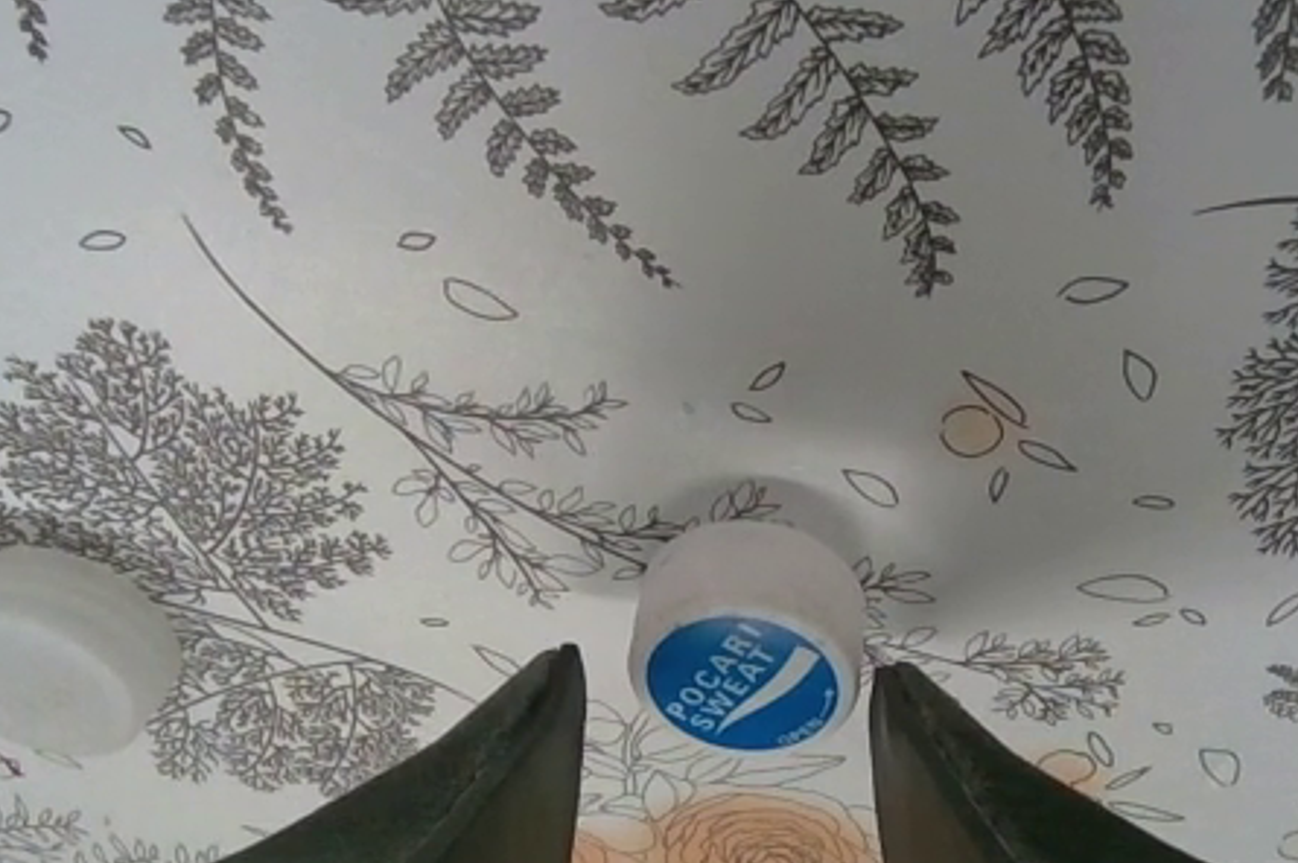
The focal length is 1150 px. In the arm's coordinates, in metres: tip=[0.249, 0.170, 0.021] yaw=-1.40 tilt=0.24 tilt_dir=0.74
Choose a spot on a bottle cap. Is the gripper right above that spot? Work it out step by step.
Bottle cap: pixel (754, 613)
Where the gripper would land: (724, 676)
Gap right in the image ≈ 0.005 m
Gap up in the image ≈ 0.021 m
Image right, in the arm's axes = (cos(yaw), sin(yaw)) = (cos(-1.40), sin(-1.40)) = (0.170, -0.985)
Image up, in the arm's axes = (-sin(yaw), cos(yaw)) = (0.985, 0.170)
Move = gap right * image right + gap up * image up = 0.005 * (0.170, -0.985) + 0.021 * (0.985, 0.170) = (0.022, -0.001) m
Goal = tip + move = (0.249, 0.170) + (0.022, -0.001) = (0.271, 0.169) m
Distance to move = sqrt(0.022^2 + (-0.001)^2) = 0.022 m
Lined up (within 0.02 m)? 0.022 >= 0.02, so no
